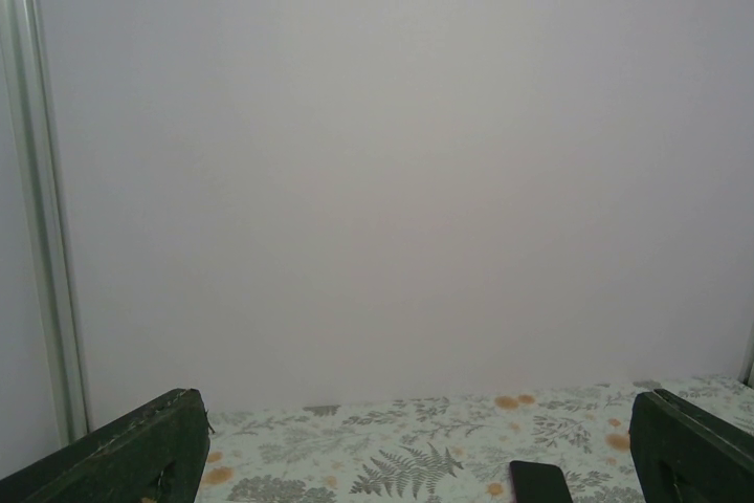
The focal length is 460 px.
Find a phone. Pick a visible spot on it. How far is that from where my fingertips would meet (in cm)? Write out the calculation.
Where the fingertips would meet: pixel (420, 414), depth ~ 9.5 cm
Phone: pixel (537, 479), depth ~ 58.5 cm
Ahead = object depth - fingertip depth = 58.5 - 9.5 = 49.0 cm
Right of the fingertips ~ 16.2 cm
Down from the fingertips ~ 26.2 cm
Straight-line distance = sqrt(ahead**2 + right**2 + down**2) = sqrt(49.0**2 + 16.2**2 + 26.2**2) = 57.9 cm
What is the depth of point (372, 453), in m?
0.629
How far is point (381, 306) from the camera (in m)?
0.711
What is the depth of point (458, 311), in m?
0.743
